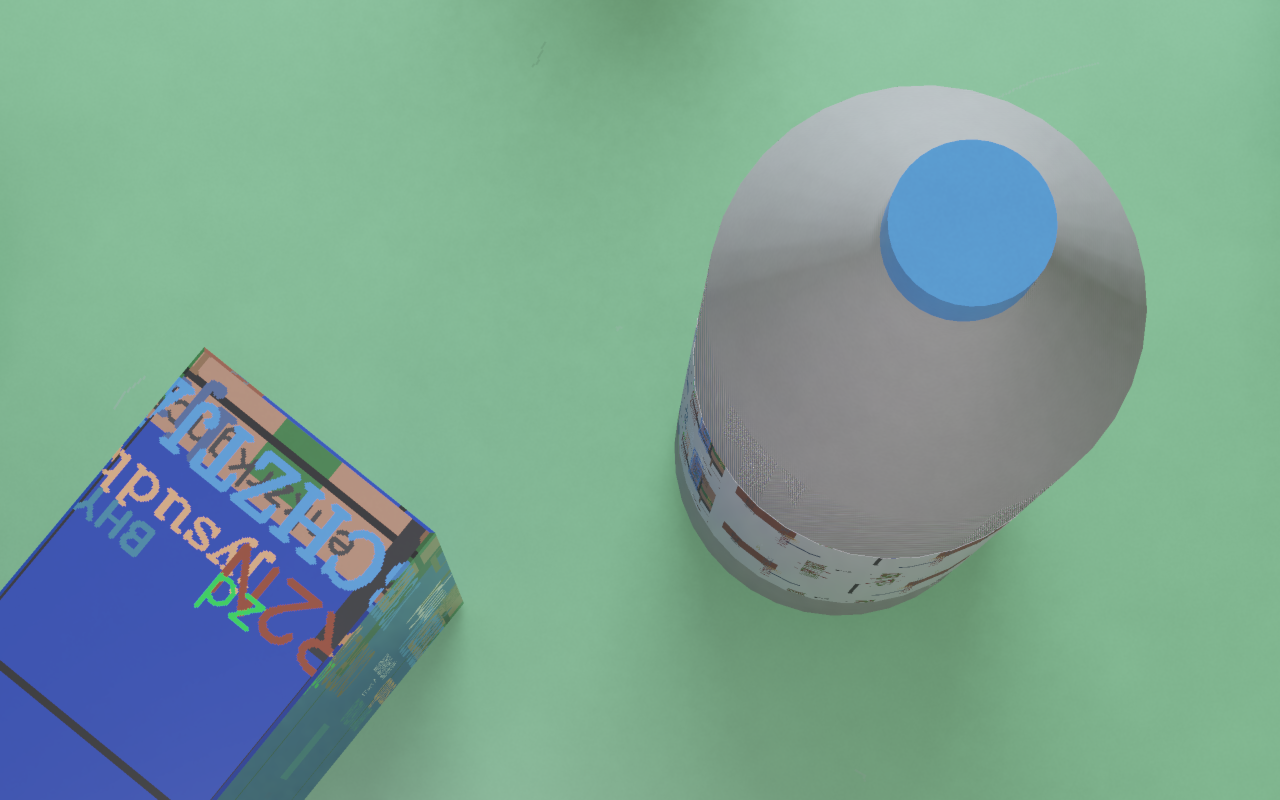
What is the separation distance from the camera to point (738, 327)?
0.655m

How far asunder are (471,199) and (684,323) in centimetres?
6.7

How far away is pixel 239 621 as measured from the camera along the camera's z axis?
70.8cm

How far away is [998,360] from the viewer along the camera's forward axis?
2.036 feet

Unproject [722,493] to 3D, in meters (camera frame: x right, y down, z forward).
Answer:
(0.019, 0.022, 0.776)

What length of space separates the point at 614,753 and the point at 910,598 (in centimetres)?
8.8

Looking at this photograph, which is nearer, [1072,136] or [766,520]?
[766,520]

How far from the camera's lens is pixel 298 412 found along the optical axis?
0.895 meters

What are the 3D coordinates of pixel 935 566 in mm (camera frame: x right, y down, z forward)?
(69, 39, 775)

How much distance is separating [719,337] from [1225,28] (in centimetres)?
30.5

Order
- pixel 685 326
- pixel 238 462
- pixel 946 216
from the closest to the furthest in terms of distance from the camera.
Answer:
pixel 946 216
pixel 238 462
pixel 685 326

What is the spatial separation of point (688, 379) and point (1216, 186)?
20.4 cm

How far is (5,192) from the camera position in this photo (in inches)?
35.53

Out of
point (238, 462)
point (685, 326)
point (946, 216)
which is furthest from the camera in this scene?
point (685, 326)

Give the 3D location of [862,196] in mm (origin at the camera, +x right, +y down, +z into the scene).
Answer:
(42, -38, 623)

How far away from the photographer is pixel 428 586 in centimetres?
77.8

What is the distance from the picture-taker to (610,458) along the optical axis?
0.895 meters

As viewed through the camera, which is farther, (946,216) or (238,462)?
(238,462)

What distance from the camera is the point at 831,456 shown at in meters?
0.651

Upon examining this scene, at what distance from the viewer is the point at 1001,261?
1.927 feet

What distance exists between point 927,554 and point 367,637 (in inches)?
4.92

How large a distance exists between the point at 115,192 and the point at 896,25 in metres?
0.217
